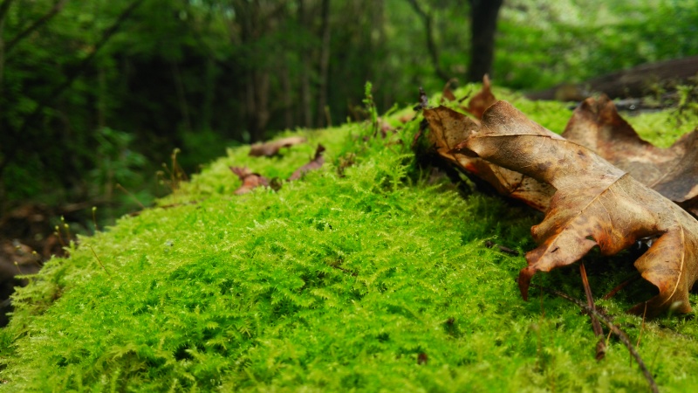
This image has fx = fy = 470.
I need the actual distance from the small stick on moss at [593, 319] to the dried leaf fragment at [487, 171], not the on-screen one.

8.2 centimeters.

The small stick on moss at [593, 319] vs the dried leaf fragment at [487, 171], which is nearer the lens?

The small stick on moss.

